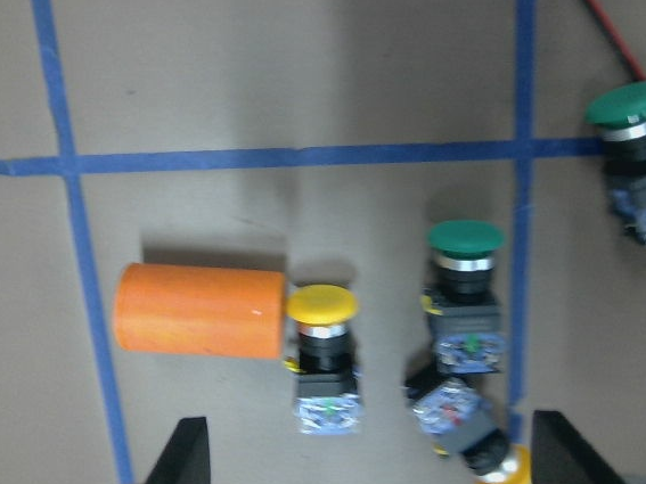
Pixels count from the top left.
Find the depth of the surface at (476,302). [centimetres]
27.3 cm
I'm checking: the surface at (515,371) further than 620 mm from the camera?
no
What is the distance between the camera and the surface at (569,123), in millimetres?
276 mm
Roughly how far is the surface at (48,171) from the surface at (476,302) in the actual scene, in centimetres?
23.6 cm
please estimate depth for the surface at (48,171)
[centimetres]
28.0 cm
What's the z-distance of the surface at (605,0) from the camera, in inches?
10.2 in
